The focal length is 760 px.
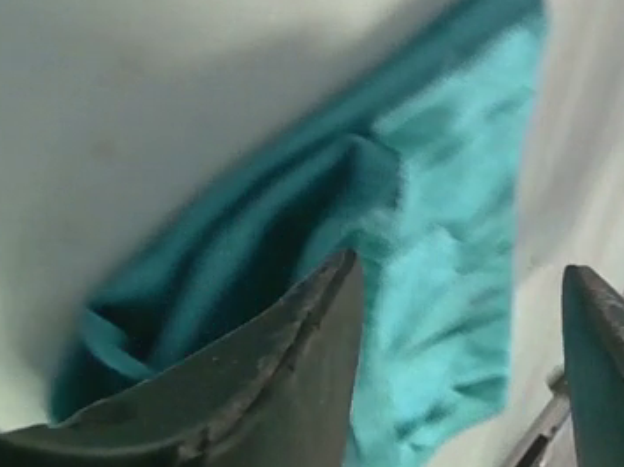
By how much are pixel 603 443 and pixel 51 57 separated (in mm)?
94

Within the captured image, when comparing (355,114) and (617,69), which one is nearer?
(355,114)

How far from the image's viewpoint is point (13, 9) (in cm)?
10.8

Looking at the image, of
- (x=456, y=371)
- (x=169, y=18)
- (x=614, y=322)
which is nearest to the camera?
(x=614, y=322)

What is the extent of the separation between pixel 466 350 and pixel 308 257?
6.37 inches

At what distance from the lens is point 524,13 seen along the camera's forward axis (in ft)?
0.650

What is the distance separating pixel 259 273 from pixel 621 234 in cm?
49.7

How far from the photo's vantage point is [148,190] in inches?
5.65

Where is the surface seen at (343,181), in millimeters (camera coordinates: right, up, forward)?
(8, 12, 175)

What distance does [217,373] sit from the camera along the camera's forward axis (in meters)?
0.094

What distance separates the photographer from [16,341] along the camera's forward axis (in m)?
0.137

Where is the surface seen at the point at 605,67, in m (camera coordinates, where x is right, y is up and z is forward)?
(0.139, 0.079, 0.337)

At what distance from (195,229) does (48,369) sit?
1.37 inches

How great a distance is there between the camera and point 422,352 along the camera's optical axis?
0.943 feet

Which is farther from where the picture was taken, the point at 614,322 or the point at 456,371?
the point at 456,371

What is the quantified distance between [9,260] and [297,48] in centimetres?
6.6

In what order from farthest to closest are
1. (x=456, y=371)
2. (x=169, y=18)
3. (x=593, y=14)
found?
(x=456, y=371), (x=593, y=14), (x=169, y=18)

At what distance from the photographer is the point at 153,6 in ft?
0.408

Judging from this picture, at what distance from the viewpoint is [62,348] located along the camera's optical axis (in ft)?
0.477

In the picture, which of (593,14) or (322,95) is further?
(593,14)

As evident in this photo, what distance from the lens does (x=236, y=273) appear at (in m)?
0.159

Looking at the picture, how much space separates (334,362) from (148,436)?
0.050 metres

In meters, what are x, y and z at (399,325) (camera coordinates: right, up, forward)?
(0.031, -0.031, 0.258)
